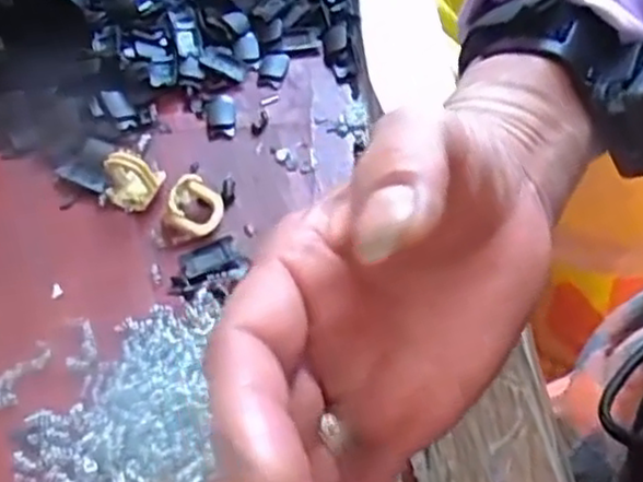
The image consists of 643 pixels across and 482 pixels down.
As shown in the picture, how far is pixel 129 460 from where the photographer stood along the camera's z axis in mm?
274

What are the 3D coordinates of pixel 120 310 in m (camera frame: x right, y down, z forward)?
(-0.080, 0.027, 0.319)

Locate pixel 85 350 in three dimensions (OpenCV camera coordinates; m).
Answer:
(-0.090, 0.041, 0.307)

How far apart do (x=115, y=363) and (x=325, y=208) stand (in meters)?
0.14

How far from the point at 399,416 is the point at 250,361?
58 millimetres

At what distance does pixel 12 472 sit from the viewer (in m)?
0.28

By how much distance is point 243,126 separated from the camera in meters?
0.37

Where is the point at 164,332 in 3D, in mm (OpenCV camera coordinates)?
(-60, 34, 307)

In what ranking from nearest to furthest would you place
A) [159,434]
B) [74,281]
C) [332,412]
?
[332,412]
[159,434]
[74,281]

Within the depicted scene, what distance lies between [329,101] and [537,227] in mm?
188

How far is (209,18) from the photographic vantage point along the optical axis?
0.40 metres

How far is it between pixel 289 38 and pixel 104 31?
95mm

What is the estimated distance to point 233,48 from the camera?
1.295 ft

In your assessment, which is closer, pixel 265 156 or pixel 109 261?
pixel 109 261

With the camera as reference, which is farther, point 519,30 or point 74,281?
point 74,281

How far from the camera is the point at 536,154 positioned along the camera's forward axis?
0.23m

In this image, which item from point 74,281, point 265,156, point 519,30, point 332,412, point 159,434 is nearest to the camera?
point 332,412

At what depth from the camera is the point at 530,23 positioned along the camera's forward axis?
0.811 feet

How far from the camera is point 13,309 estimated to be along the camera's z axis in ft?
1.05

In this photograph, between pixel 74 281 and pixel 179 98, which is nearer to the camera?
pixel 74 281

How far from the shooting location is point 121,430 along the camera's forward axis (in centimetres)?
28.1

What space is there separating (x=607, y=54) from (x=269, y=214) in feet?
0.52

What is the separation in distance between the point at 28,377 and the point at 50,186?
0.09 m
